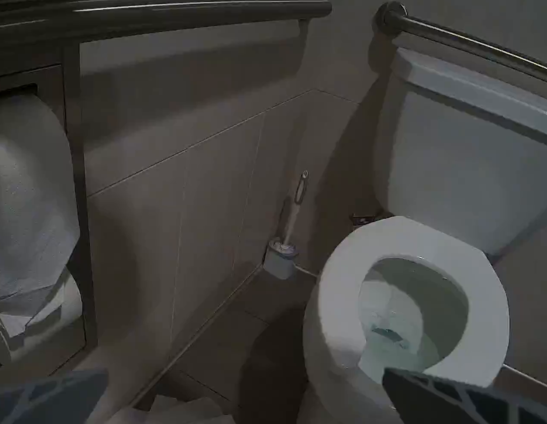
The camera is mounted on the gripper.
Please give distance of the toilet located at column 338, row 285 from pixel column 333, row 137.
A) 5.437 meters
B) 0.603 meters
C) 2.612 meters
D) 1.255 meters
B
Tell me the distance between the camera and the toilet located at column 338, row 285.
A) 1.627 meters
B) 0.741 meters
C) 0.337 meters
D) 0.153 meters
B
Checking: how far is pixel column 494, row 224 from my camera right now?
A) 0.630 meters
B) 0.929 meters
B
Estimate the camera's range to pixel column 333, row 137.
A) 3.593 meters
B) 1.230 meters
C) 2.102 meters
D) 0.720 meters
B
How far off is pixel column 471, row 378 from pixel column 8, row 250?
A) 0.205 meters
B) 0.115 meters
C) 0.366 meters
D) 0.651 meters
D
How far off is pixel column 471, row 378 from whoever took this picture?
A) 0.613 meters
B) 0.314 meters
A
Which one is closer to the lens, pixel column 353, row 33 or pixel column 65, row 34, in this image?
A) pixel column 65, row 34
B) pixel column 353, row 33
A
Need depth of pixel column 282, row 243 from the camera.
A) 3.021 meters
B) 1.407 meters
B
